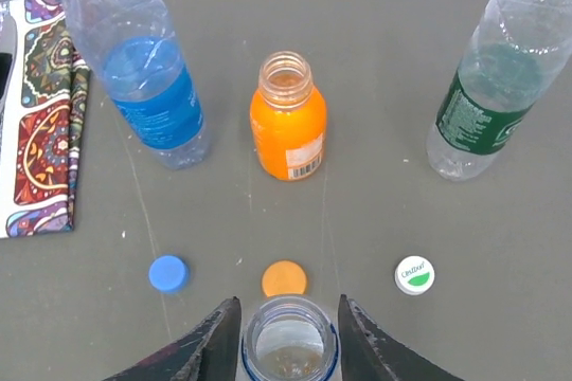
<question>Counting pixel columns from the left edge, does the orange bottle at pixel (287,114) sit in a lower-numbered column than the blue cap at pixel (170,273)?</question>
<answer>no</answer>
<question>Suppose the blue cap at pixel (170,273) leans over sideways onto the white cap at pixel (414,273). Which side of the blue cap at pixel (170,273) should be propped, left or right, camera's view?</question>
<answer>right</answer>
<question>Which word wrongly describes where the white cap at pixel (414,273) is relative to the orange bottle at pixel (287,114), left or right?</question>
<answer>left</answer>
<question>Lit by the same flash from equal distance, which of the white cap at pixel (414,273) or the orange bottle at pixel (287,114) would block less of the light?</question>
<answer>the white cap</answer>
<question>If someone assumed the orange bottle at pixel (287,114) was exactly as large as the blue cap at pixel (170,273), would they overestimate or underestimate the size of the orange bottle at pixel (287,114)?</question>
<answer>underestimate</answer>
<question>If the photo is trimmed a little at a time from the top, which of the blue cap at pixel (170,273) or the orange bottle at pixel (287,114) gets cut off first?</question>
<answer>the orange bottle</answer>
